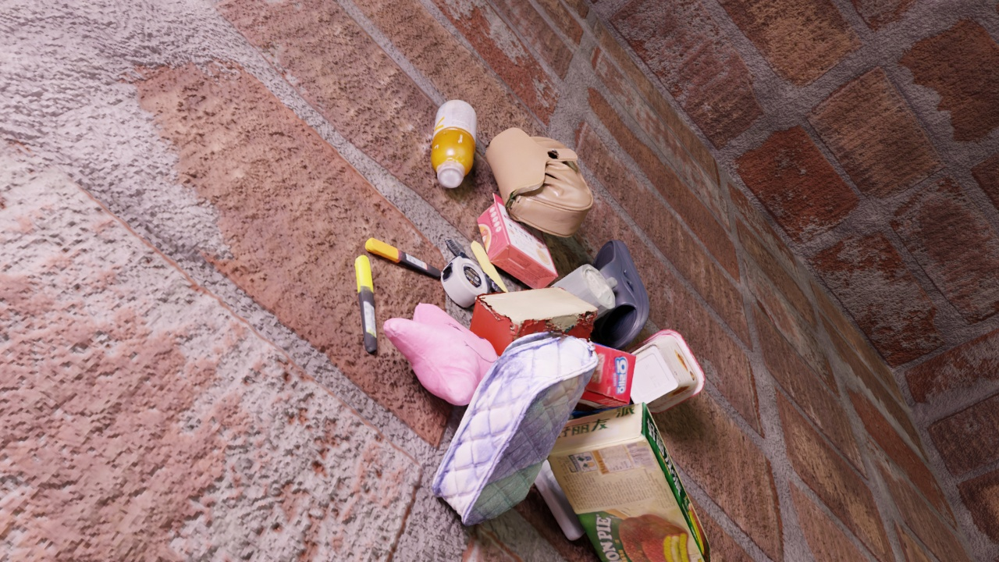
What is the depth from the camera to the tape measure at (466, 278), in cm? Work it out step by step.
Opposite edges: (446, 264), (475, 301)
Physical size parallel to the image plane ~ 6.2 cm
Size in pixels = sqrt((475 - 446)**2 + (301 - 264)**2) = 47 px
Focal length ~ 720 px
Distance from the camera = focal length * physical size / size in pixels = 720 * 6.2 / 47 = 95.0 cm
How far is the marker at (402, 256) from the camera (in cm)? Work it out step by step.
Opposite edges: (365, 242), (440, 274)
Physical size parallel to the image plane ~ 10.2 cm
Size in pixels = sqrt((440 - 365)**2 + (274 - 242)**2) = 82 px
Distance from the camera = focal length * physical size / size in pixels = 720 * 10.2 / 82 = 89.6 cm
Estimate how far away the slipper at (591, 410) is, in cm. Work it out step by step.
Opposite edges: (570, 418), (623, 406)
Physical size parallel to the image plane ~ 7.4 cm
Size in pixels = sqrt((623 - 570)**2 + (418 - 406)**2) = 54 px
Distance from the camera = focal length * physical size / size in pixels = 720 * 7.4 / 54 = 98.7 cm
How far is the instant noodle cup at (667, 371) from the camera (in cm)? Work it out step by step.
Opposite edges: (663, 329), (663, 411)
Physical size parallel to the image plane ~ 12.9 cm
Size in pixels = 411 - 329 = 82 px
Distance from the camera = focal length * physical size / size in pixels = 720 * 12.9 / 82 = 113.3 cm
